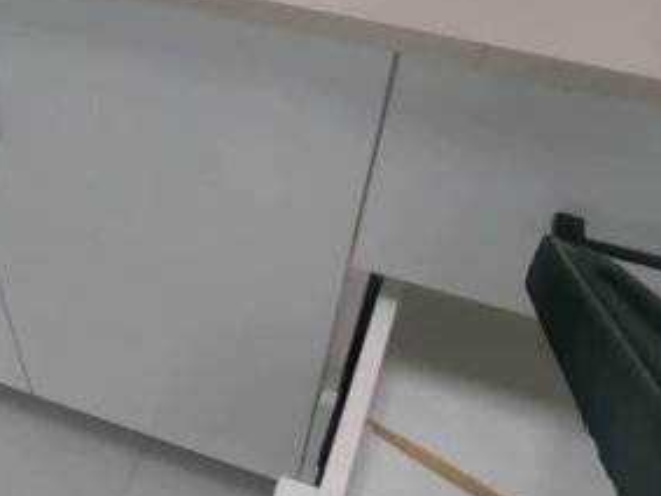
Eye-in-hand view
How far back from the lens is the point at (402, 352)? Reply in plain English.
The point at (402, 352) is at a depth of 0.828 meters.
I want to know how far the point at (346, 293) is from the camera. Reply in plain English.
The image puts the point at (346, 293) at a depth of 0.668 meters.
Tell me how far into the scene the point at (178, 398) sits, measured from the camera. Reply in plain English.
The point at (178, 398) lies at roughly 0.864 meters from the camera.
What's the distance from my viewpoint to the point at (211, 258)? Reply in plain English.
Relative to the camera, the point at (211, 258) sits at a depth of 0.682 meters.
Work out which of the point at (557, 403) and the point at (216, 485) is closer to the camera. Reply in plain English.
In the comparison between the point at (557, 403) and the point at (216, 485), the closer to the camera is the point at (557, 403).
